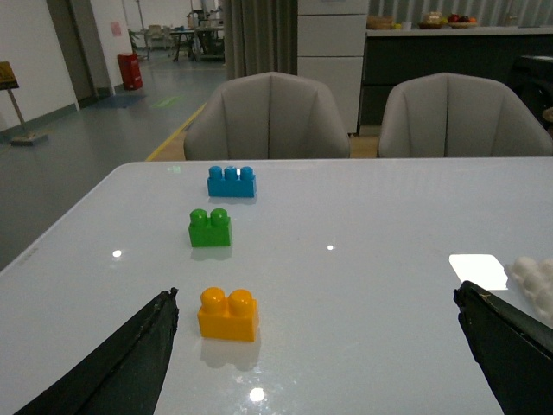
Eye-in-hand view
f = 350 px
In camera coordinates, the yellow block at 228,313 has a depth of 37.9 cm.
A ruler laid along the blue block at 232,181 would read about 9.7 cm.
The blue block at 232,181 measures 6.4 cm across.
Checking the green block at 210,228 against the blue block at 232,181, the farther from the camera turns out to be the blue block.
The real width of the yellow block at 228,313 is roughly 6.5 cm.
